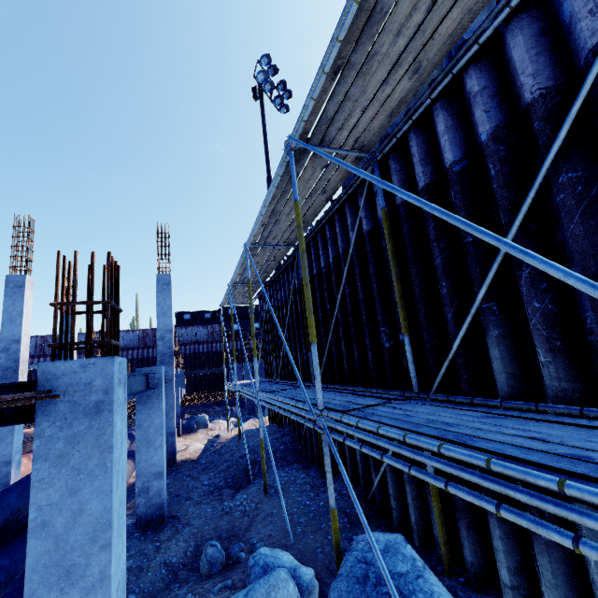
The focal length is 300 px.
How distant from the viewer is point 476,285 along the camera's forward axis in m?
3.46

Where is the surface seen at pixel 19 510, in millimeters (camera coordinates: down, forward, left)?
(4145, 5855, 5480)

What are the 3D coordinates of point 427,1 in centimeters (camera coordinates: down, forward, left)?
(-291, 292, -125)

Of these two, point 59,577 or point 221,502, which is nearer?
point 59,577

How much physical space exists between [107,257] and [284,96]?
57.2 ft

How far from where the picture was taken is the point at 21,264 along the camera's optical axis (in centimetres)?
1127

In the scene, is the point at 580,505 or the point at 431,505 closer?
the point at 580,505

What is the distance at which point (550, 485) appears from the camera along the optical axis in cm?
134

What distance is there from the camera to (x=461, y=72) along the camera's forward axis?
11.9 ft

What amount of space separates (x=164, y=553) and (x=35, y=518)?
4293 millimetres

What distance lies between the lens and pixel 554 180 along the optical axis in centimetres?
270

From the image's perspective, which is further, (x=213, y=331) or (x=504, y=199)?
(x=213, y=331)

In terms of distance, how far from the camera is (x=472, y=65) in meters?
3.42

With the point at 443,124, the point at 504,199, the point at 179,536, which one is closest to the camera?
the point at 504,199

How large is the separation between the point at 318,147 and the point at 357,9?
185cm

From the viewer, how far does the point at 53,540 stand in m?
2.49

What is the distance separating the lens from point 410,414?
10.7 feet

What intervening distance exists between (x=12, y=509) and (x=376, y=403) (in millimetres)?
7163

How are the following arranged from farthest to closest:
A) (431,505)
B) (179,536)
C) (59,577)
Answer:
(179,536) → (431,505) → (59,577)

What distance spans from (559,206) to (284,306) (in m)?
8.43

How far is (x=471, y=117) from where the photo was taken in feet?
11.7

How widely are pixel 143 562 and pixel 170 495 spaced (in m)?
4.03

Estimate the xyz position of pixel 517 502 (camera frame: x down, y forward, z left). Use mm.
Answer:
(2213, 3256, -2376)
